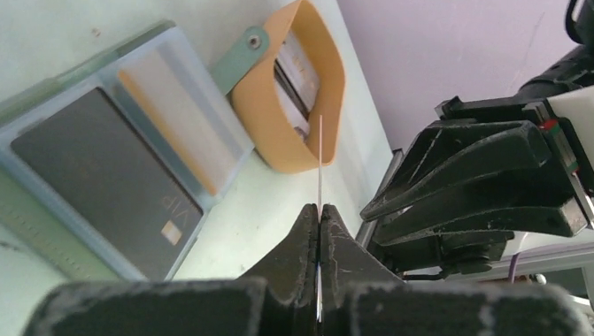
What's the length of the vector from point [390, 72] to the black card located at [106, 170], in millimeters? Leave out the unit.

629

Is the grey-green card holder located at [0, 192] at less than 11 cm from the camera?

No

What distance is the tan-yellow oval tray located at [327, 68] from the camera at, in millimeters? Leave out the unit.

422

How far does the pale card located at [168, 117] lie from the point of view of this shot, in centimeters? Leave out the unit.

21.7

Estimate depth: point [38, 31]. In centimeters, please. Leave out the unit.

17.9

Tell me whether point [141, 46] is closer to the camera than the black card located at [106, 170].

No

